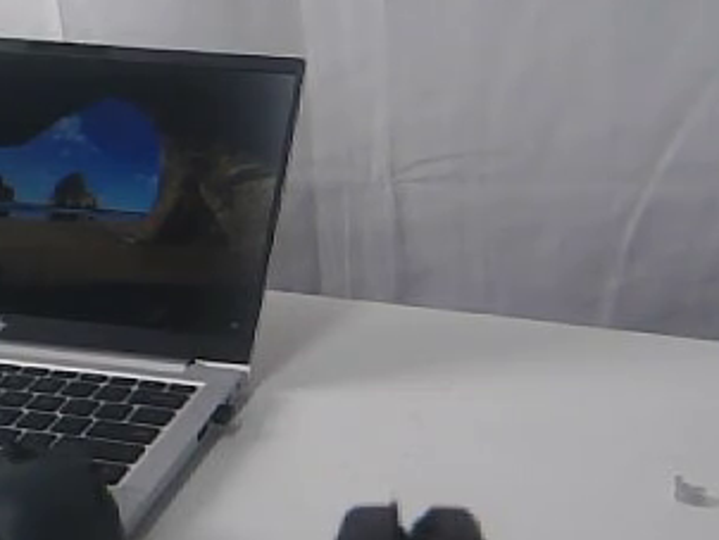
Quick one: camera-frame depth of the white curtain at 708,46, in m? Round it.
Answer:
About 0.76 metres
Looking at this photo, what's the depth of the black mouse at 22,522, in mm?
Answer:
About 459 millimetres
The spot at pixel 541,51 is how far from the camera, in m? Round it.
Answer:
About 0.79 metres
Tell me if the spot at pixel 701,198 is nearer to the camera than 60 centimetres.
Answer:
Nope
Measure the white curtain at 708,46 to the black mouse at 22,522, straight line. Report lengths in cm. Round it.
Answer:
About 53 centimetres
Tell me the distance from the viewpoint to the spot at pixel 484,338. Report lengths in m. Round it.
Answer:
About 0.74 metres
